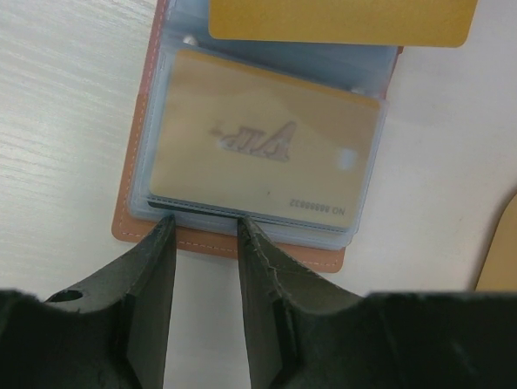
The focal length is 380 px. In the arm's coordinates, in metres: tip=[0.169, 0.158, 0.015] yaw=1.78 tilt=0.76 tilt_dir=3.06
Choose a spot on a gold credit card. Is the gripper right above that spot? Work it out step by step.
Gold credit card: pixel (266, 140)
Where the gripper would land: (205, 223)
Gap right in the image ≈ 0.023 m
Gap up in the image ≈ 0.033 m
Image right, in the arm's axes = (cos(yaw), sin(yaw)) = (cos(1.78), sin(1.78)) = (-0.208, 0.978)
Image up, in the arm's axes = (-sin(yaw), cos(yaw)) = (-0.978, -0.208)
Move = gap right · image right + gap up · image up = 0.023 · (-0.208, 0.978) + 0.033 · (-0.978, -0.208) = (-0.037, 0.016) m
New position = tip + move = (0.169, 0.158) + (-0.037, 0.016) = (0.132, 0.174) m
Distance to move = √((-0.037)² + 0.016²) = 0.040 m
Lined up (within 0.02 m)? 0.040 ≥ 0.02, so no
